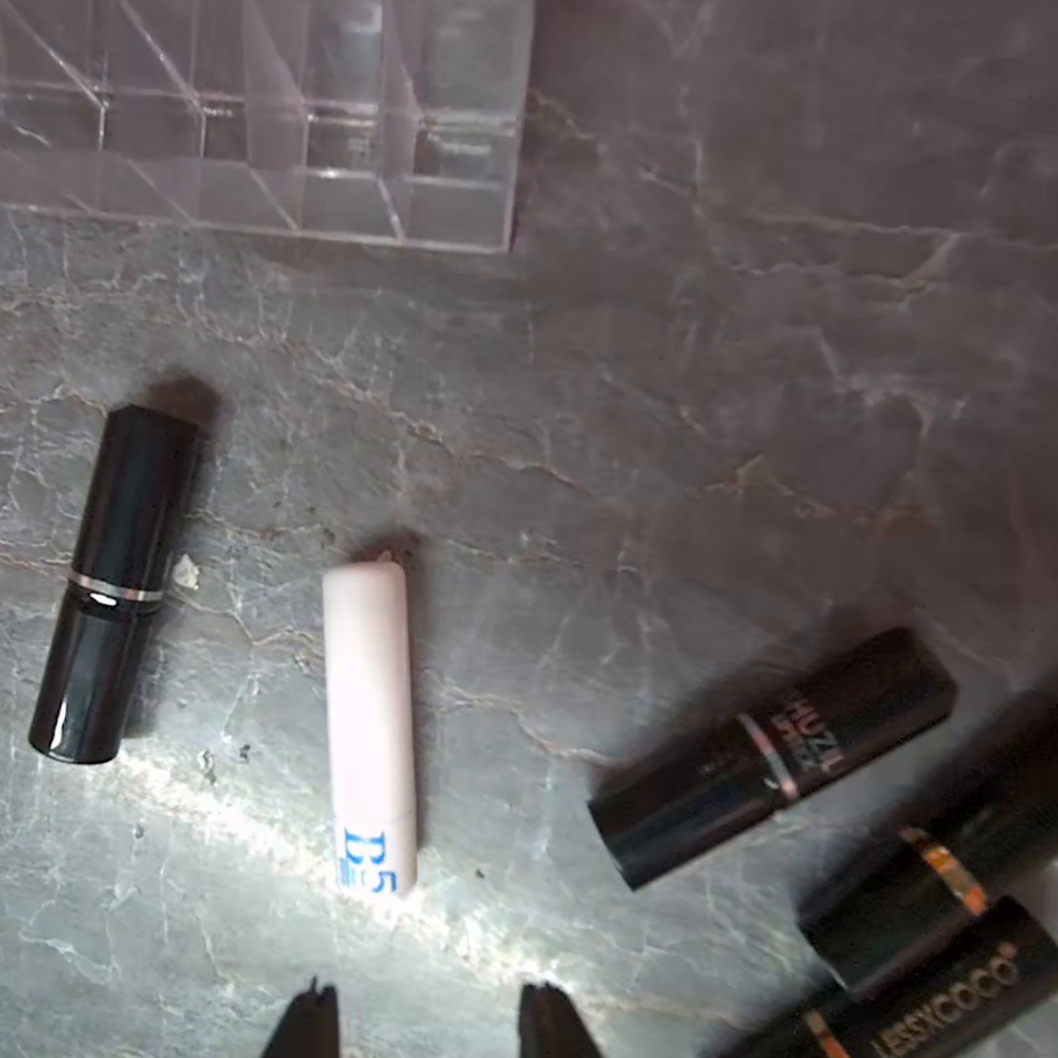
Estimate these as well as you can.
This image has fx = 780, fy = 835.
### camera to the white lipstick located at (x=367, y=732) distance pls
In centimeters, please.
Around 17.1 centimeters.

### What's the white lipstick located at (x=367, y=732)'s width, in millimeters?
19 millimeters or so.

